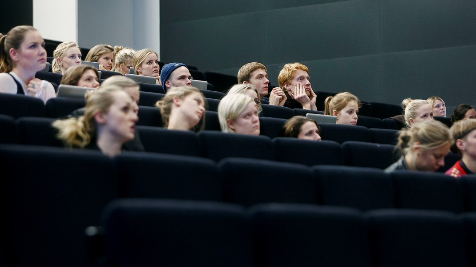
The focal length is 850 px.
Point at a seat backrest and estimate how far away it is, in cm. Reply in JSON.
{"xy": [176, 233], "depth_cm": 340.7}
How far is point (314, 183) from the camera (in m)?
4.32
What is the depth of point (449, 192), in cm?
459.9
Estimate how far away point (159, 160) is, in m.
3.94
